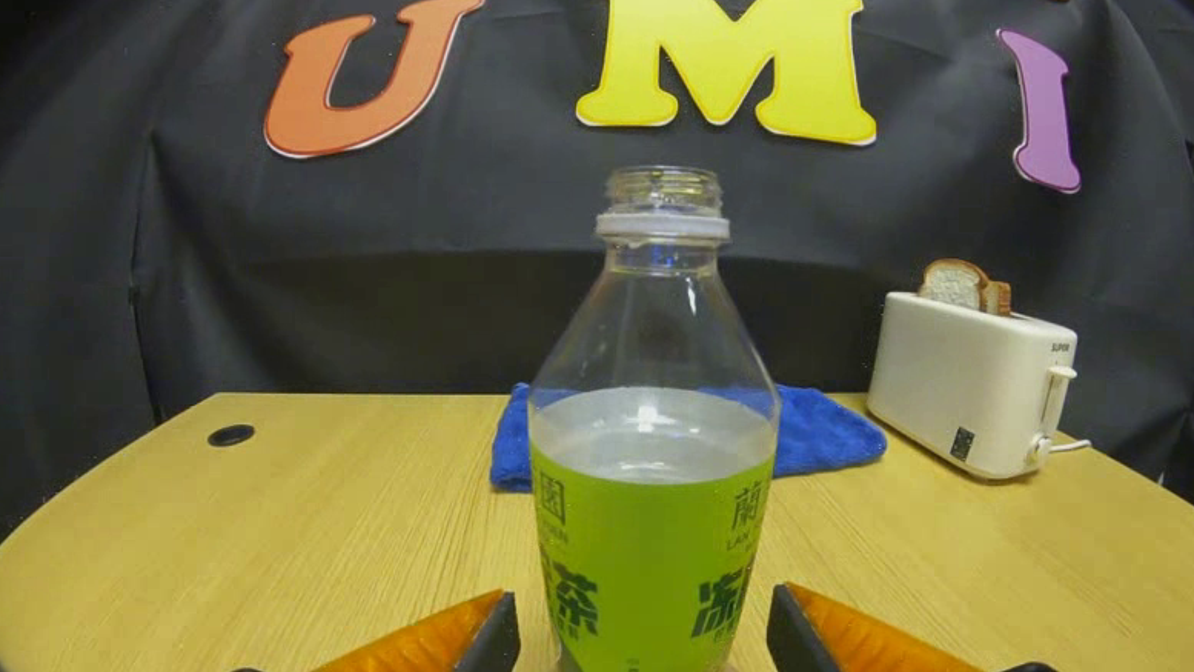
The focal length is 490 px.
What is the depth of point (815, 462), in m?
0.35
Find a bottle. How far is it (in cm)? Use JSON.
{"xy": [656, 405], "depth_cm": 9.9}
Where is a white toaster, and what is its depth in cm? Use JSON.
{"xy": [970, 366], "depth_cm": 33.4}
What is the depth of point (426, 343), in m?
0.49
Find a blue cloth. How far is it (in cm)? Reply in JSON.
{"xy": [827, 435], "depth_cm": 38.1}
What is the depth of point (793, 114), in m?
0.42
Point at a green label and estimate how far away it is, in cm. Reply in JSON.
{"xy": [649, 543], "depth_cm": 10.0}
